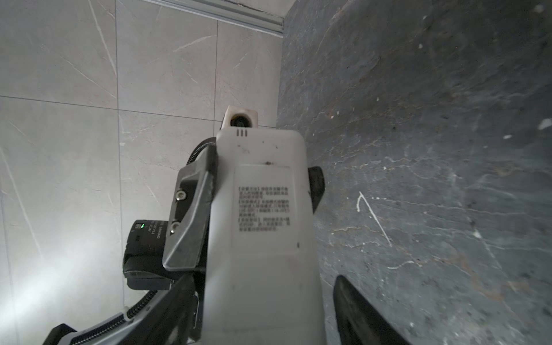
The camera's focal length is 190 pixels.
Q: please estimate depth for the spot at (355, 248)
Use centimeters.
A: The spot at (355, 248) sits about 26.1 centimeters away.
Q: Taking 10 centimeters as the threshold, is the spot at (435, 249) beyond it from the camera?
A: yes
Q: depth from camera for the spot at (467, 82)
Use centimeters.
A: Approximately 15.5 centimeters.
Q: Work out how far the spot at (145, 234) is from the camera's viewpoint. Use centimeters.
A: The camera is 19.6 centimeters from the spot at (145, 234).
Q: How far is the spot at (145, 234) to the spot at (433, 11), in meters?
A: Close to 0.342 meters.
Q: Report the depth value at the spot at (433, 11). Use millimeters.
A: 180 millimeters from the camera.
